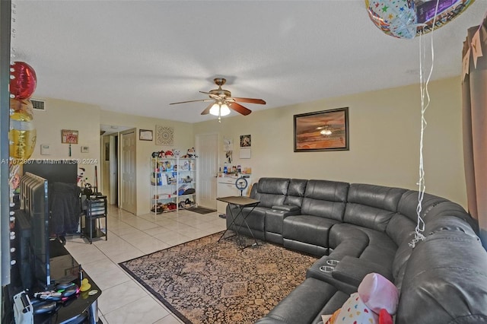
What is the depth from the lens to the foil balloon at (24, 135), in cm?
117.4
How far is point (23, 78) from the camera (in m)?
1.522
